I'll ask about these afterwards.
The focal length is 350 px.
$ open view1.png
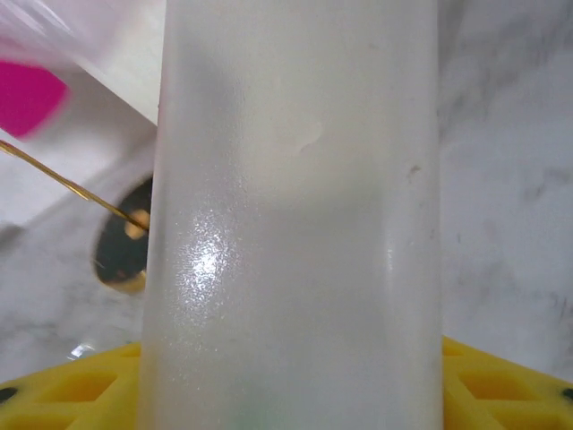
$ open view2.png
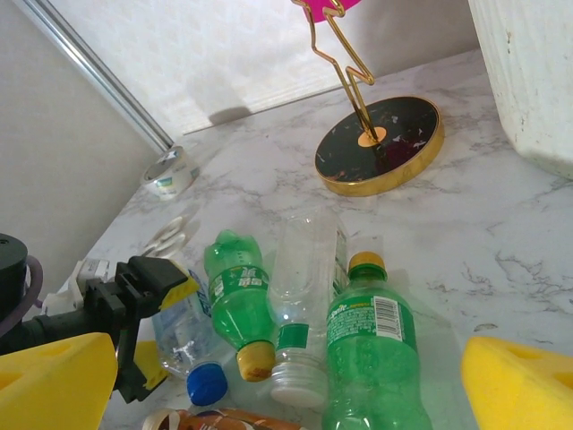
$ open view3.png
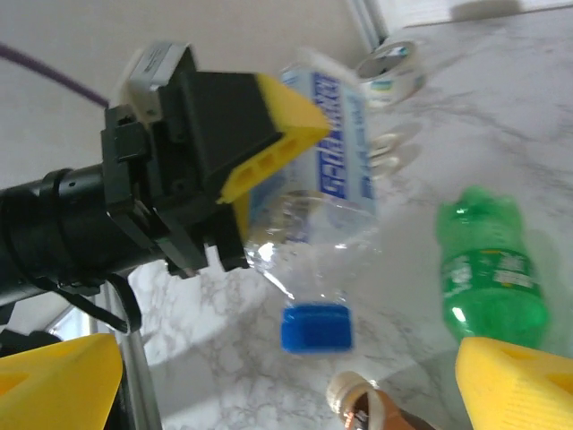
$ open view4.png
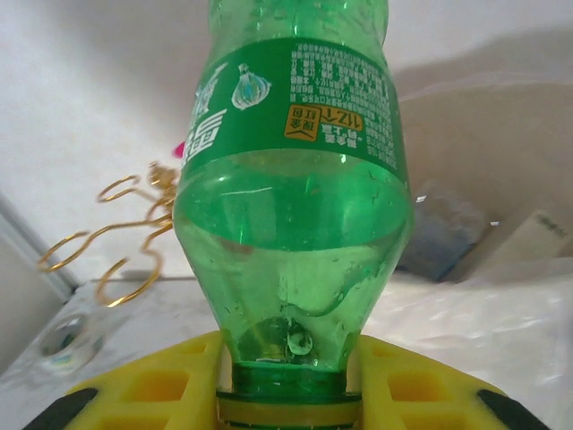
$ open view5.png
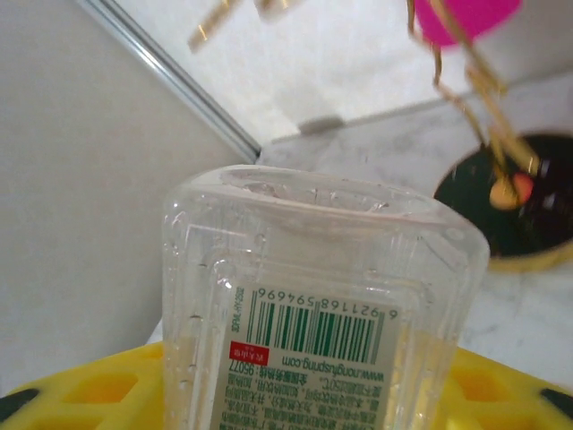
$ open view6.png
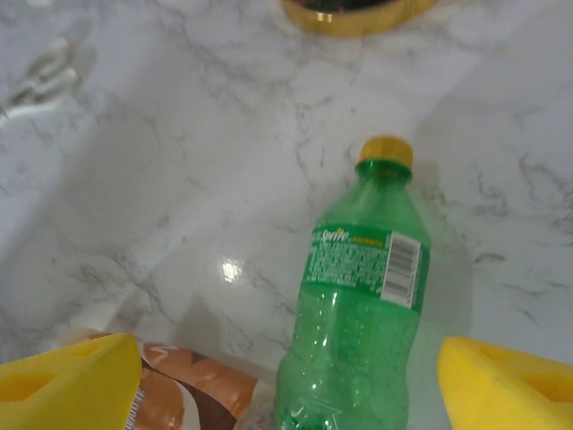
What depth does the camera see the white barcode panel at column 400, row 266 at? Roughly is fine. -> Around 16 centimeters.
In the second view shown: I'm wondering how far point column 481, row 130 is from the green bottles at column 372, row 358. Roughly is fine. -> I'd say 28 centimeters.
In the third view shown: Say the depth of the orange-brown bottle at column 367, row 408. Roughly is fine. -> That's 23 centimeters.
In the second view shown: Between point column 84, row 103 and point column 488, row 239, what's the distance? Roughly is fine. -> Roughly 82 centimeters in a straight line.
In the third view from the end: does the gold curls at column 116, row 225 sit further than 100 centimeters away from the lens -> No
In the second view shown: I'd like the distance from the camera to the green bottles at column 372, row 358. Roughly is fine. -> 21 centimeters from the camera.
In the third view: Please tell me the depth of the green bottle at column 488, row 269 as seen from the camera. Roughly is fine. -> It's 22 centimeters away.
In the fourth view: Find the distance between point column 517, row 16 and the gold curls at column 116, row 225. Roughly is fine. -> Close to 69 centimeters.
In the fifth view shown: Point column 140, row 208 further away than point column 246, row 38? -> Yes
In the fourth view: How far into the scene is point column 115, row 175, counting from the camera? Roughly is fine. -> It's about 60 centimeters away.
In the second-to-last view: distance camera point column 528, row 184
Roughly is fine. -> Somewhere near 32 centimeters.
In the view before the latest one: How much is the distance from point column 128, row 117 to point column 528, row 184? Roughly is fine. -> About 69 centimeters apart.
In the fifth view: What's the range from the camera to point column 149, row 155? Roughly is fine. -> Maybe 74 centimeters.
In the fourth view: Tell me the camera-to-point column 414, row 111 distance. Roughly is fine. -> The camera is 36 centimeters from point column 414, row 111.
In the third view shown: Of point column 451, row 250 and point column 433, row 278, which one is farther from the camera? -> Point column 433, row 278.
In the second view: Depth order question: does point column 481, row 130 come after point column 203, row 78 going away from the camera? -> No
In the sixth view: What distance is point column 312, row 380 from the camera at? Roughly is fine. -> About 16 centimeters from the camera.
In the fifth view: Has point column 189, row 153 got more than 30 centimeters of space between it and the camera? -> Yes
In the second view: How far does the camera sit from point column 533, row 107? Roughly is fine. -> I'd say 26 centimeters.
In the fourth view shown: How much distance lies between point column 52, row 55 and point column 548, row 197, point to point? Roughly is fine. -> About 62 centimeters, straight-line.
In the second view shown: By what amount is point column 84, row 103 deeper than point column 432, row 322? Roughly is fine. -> The gap is 51 centimeters.
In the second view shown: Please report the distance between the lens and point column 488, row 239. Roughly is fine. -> Maybe 28 centimeters.
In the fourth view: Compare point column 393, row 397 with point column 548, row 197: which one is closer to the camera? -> Looks like point column 393, row 397.
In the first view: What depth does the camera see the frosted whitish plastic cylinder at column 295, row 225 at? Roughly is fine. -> 6 centimeters.
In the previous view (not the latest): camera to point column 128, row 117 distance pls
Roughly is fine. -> Depth: 71 centimeters.
